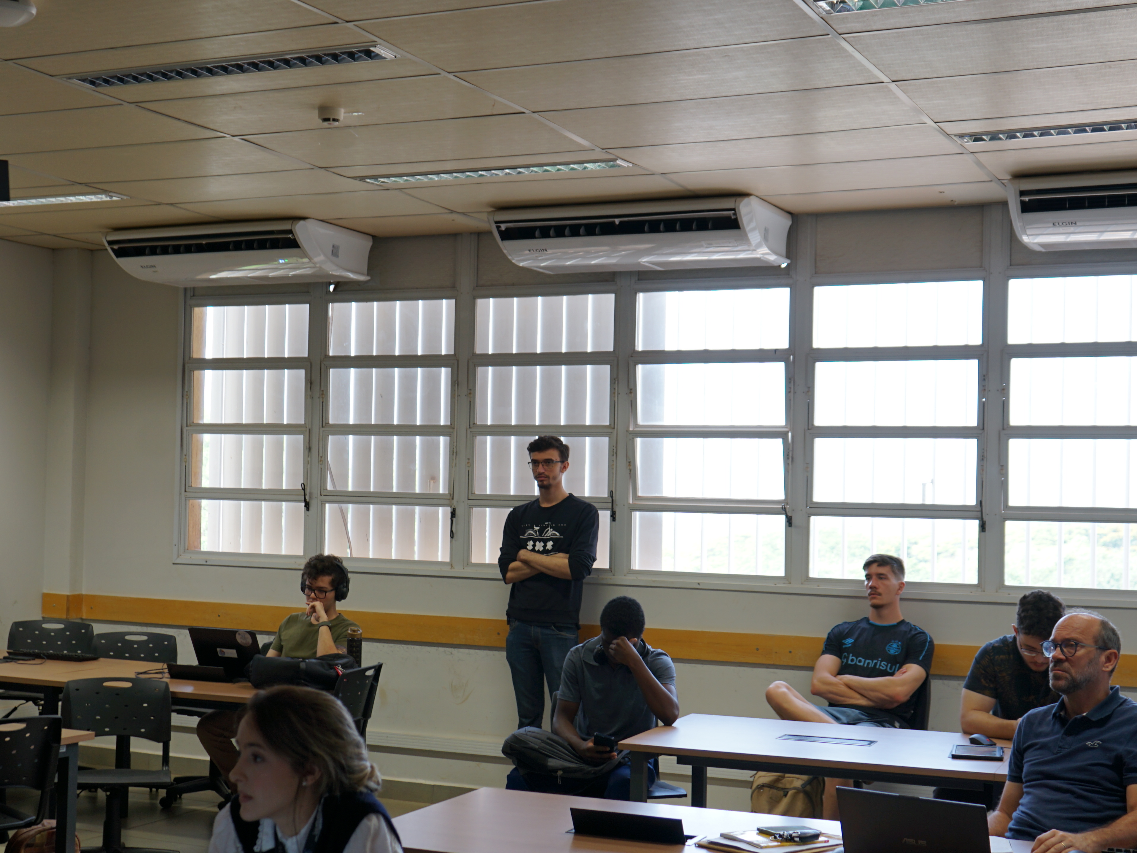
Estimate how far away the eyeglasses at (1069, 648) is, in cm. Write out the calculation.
Edges: (1040, 645), (1091, 645)
True size ≈ 13.7 cm
Size in the image = 1091 - 1040 = 51 px
Focal length ≈ 1680 px
Depth = focal length × true size / size in the image = 1680 × 13.7 / 51 = 451.3 cm
